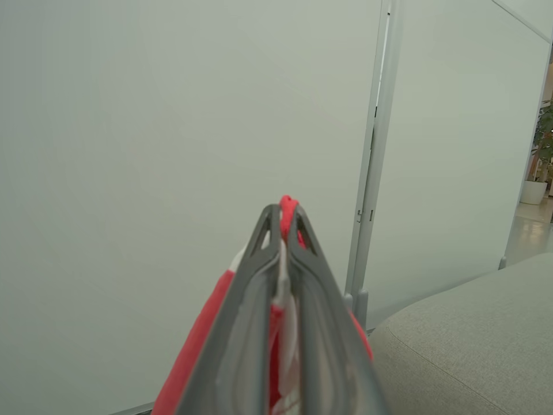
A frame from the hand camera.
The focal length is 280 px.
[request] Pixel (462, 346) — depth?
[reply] Looks like 0.487 metres.
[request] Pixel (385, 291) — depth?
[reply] Looks like 0.953 metres.
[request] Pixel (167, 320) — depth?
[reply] Looks like 0.600 metres.
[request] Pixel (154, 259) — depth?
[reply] Looks like 0.557 metres.
